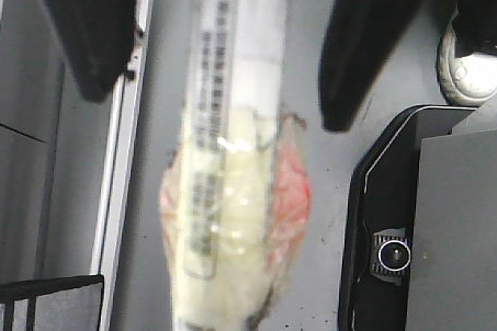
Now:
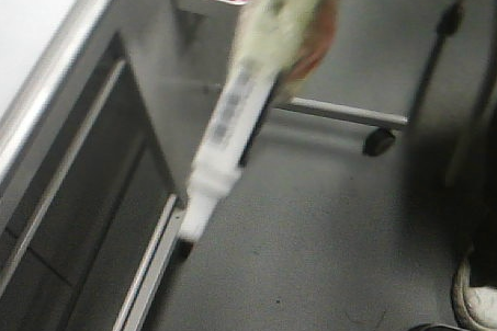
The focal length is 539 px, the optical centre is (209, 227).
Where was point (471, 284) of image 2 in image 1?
[457, 54]
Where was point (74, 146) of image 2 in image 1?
out of view
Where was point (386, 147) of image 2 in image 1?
out of view
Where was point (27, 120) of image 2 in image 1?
out of view
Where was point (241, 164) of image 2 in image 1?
moved
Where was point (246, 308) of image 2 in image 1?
hidden
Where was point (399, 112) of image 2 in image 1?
out of view
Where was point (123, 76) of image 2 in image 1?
out of view
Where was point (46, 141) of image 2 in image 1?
out of view
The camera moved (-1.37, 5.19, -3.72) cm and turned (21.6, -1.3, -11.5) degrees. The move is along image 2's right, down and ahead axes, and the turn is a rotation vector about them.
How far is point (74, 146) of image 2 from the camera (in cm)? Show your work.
In image 1: out of view, so can't triangulate
Depth by eye ≈ 46.5 cm
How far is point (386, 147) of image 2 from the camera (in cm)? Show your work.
In image 1: out of view, so can't triangulate
Depth by eye ≈ 117.0 cm
